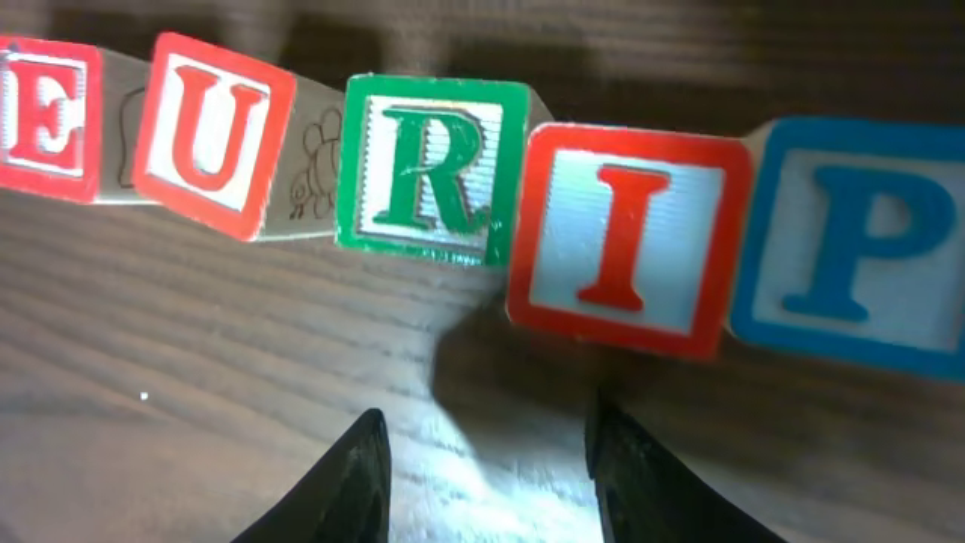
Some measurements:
If the block seen at column 438, row 130 and the cube seen at column 635, row 198 were packed in a box in reverse order from how the photo shows them, which side would the block seen at column 438, row 130 be on, left or right? -> right
When passing the block seen at column 438, row 130 over to the cube seen at column 635, row 198, does the object travel rightward in the photo? -> yes
